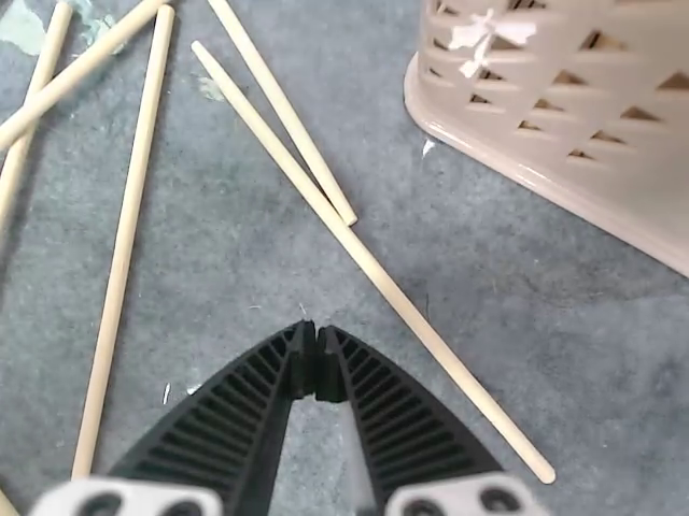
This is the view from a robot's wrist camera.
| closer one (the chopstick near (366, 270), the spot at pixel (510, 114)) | The spot at pixel (510, 114) |
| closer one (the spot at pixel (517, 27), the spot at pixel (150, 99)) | The spot at pixel (517, 27) |
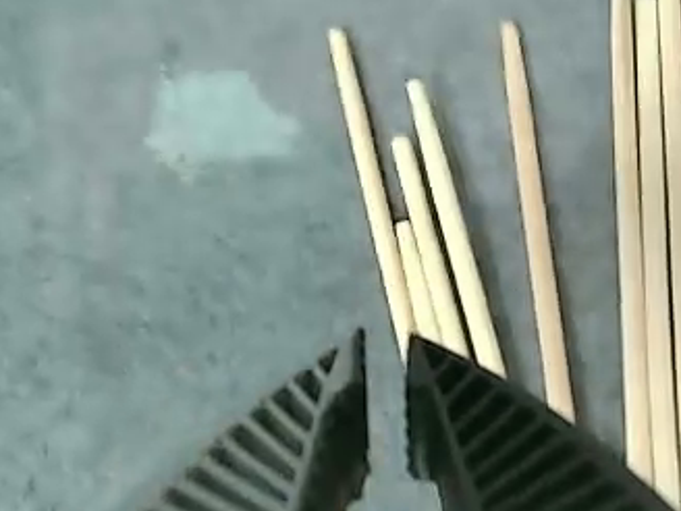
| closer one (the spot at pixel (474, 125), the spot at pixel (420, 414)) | The spot at pixel (420, 414) |
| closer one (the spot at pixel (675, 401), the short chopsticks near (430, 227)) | The spot at pixel (675, 401) |
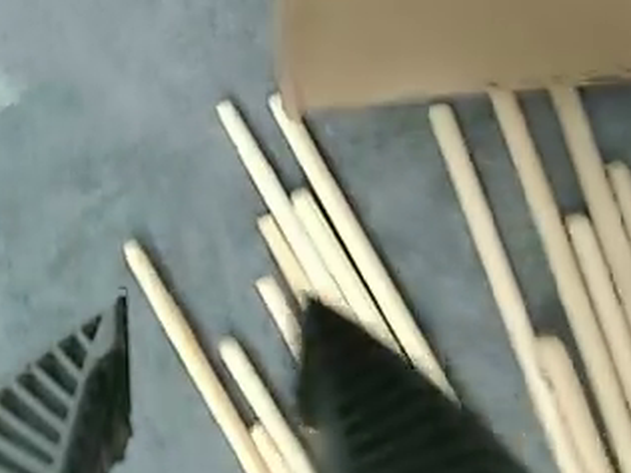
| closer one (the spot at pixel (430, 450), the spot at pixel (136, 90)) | The spot at pixel (430, 450) |
